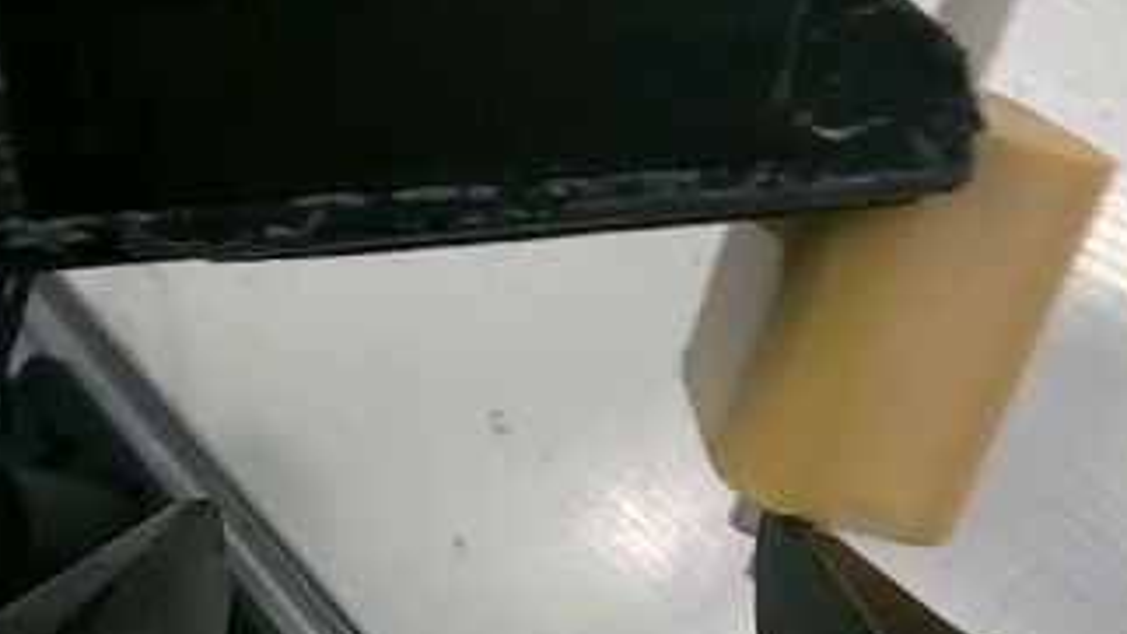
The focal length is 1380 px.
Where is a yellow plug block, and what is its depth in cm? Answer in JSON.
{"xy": [866, 341], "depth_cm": 12.8}
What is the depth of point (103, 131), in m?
0.109
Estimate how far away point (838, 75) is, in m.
0.115
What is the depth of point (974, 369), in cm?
12.9
